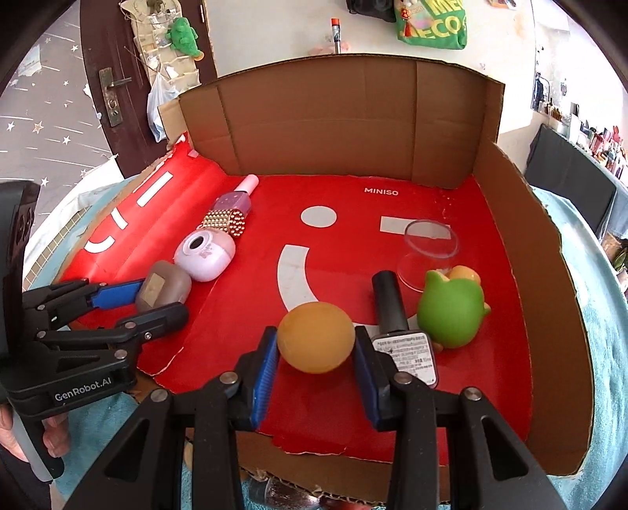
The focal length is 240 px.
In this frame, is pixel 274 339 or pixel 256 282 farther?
pixel 256 282

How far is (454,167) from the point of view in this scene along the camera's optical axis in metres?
0.203

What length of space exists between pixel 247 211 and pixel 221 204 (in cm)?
2.7

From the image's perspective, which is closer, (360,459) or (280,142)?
(360,459)

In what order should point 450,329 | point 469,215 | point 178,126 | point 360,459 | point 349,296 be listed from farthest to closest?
point 178,126, point 469,215, point 349,296, point 450,329, point 360,459

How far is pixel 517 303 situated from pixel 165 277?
23.9cm

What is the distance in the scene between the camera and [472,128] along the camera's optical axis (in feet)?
0.539

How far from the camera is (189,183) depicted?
254 millimetres

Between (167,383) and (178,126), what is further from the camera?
(178,126)

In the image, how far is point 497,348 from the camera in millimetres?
108

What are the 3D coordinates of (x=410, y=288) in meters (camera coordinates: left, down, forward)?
(-0.066, 0.011, 0.158)

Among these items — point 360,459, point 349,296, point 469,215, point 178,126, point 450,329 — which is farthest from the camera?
point 178,126

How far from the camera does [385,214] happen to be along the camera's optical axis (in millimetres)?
211

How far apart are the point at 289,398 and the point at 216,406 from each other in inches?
2.55

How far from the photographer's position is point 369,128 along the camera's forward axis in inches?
8.05

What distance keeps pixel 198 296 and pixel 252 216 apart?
97 millimetres

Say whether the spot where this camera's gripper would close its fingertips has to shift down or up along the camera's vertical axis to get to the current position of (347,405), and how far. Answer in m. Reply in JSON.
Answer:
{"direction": "down", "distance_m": 0.034}

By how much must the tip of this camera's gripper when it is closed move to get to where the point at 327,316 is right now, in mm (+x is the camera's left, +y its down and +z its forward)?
(-5, -15, -16)

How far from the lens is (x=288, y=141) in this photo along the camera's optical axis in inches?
9.48

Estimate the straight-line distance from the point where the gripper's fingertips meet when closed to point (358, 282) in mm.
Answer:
54

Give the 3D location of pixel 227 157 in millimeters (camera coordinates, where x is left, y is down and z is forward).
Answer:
(114, -150, 274)

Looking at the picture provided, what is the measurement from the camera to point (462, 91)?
140 mm

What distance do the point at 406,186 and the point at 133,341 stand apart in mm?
270

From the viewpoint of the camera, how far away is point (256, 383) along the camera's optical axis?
0.248 ft

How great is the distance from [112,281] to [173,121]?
209mm

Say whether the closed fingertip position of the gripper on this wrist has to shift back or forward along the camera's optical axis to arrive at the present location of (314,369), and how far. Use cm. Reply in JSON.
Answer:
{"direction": "back", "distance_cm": 2.8}

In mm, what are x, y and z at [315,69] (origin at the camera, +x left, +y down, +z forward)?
(-1, -193, 168)
